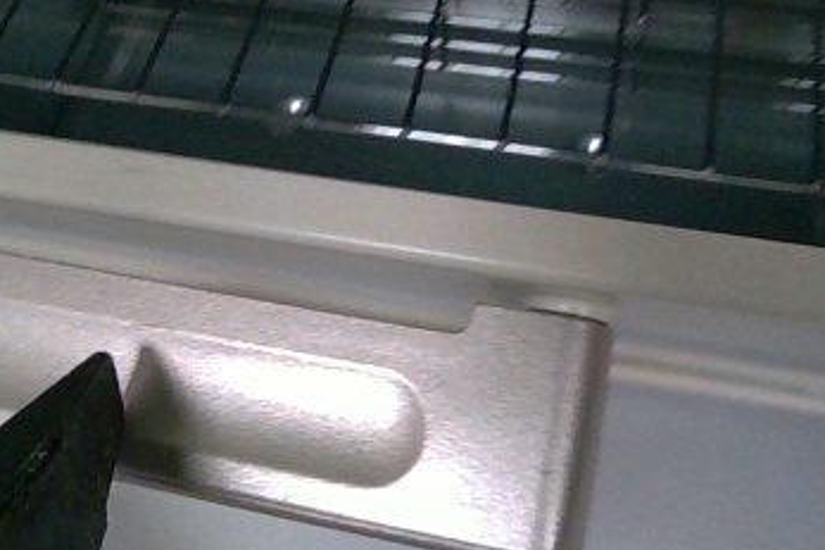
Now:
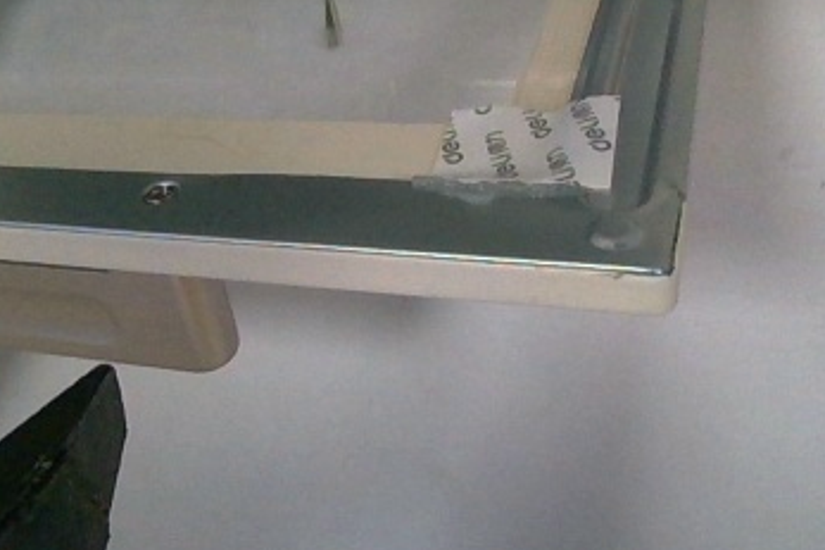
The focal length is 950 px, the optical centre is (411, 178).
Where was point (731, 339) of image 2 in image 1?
out of view
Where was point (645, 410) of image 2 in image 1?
out of view
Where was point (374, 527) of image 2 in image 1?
out of view
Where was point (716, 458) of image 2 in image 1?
out of view
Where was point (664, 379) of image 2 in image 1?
out of view
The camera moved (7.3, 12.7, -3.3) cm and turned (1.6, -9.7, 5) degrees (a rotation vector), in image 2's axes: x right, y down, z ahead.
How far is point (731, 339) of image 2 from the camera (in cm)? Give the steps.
Same point in image 1: out of view, so can't triangulate
Estimated depth ≈ 21.9 cm
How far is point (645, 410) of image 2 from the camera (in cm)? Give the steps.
Same point in image 1: out of view, so can't triangulate
Estimated depth ≈ 21.6 cm
